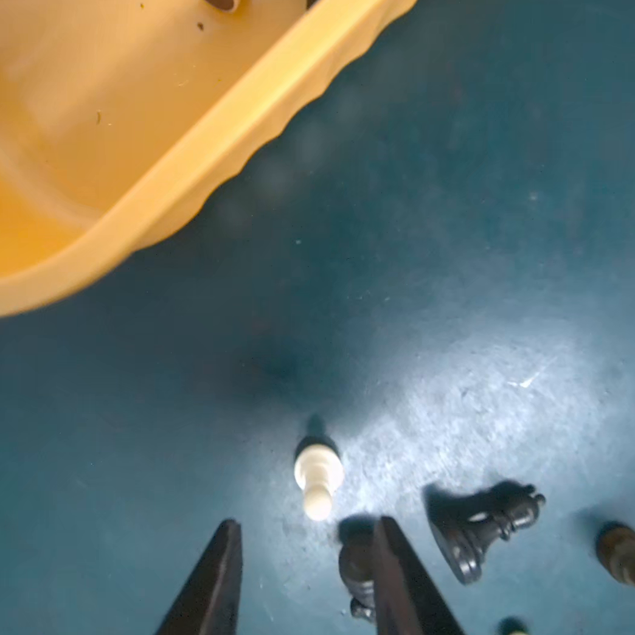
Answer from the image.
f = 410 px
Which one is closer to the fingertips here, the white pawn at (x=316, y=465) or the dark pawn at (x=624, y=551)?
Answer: the white pawn
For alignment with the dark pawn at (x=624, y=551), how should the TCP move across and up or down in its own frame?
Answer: right 10.3 cm, down 3.3 cm
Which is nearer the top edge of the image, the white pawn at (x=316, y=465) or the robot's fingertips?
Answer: the white pawn at (x=316, y=465)
